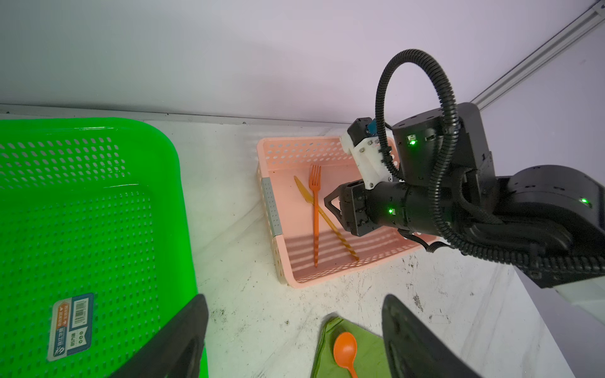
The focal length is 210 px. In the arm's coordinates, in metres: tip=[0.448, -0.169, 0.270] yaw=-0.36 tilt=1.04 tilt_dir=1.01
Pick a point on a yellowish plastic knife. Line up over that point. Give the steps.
Yellowish plastic knife: at (303, 191)
Going straight down, the gripper lands at: (237, 319)
Error right in the picture ≈ 0.096 m
Error up in the picture ≈ 0.197 m
Picture right, in the arm's axes = (cos(yaw), sin(yaw)) = (cos(-0.36), sin(-0.36)) = (0.936, -0.352)
Picture up, in the arm's axes = (-sin(yaw), cos(yaw)) = (0.352, 0.936)
Move = error right · picture right + error up · picture up = 0.096 · (0.936, -0.352) + 0.197 · (0.352, 0.936) = (0.159, 0.151) m
Goal = tip + move = (0.448, -0.169) + (0.159, 0.151) = (0.607, -0.018) m
Length of the move = √(0.159² + 0.151²) = 0.219 m
Lined up to begin with (within 0.02 m)? 0.219 ≥ 0.02, so no
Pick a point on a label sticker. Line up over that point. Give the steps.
Label sticker: at (70, 326)
Going straight down, the gripper lands at: (237, 319)
Error right in the picture ≈ -0.180 m
Error up in the picture ≈ -0.008 m
Picture right, in the arm's axes = (cos(yaw), sin(yaw)) = (cos(-0.36), sin(-0.36)) = (0.936, -0.352)
Picture up, in the arm's axes = (-sin(yaw), cos(yaw)) = (0.352, 0.936)
Move = error right · picture right + error up · picture up = -0.180 · (0.936, -0.352) + (-0.008) · (0.352, 0.936) = (-0.171, 0.056) m
Goal = tip + move = (0.448, -0.169) + (-0.171, 0.056) = (0.277, -0.113) m
Length of the move = √((-0.171)² + 0.056²) = 0.180 m
Lined up to begin with (within 0.02 m)? 0.180 ≥ 0.02, so no
